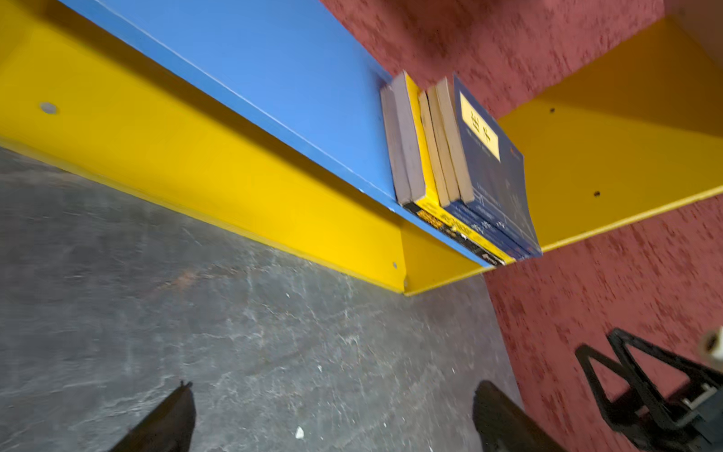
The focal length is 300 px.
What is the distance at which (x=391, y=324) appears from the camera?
445 mm

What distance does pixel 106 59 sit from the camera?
0.840 feet

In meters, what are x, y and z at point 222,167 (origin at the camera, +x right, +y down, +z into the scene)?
(-0.147, -0.057, 0.309)

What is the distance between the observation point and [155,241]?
0.244 metres

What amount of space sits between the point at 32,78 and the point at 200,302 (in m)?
0.203

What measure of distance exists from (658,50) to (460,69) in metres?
0.277

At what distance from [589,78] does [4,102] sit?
58.6cm

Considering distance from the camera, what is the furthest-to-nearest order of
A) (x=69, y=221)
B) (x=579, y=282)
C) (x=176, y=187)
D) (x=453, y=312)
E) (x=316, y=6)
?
1. (x=579, y=282)
2. (x=453, y=312)
3. (x=316, y=6)
4. (x=176, y=187)
5. (x=69, y=221)

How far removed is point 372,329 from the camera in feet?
1.355

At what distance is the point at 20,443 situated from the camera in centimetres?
15.2

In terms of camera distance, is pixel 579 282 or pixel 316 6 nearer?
pixel 316 6

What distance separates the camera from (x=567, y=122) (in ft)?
1.362

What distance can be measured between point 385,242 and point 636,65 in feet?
1.180

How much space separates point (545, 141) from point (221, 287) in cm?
42.9

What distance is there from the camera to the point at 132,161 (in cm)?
24.2

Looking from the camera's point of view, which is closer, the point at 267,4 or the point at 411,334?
the point at 267,4

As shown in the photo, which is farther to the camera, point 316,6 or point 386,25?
point 386,25

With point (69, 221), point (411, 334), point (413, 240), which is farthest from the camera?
point (413, 240)

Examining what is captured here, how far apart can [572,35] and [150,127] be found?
0.676 m

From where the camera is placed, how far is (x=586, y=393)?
26.98 inches

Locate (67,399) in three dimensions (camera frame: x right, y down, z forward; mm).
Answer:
(-181, 100, 172)

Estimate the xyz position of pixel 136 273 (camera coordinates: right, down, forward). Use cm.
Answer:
(-17.7, 3.5, 22.5)

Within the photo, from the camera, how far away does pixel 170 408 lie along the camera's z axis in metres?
0.078
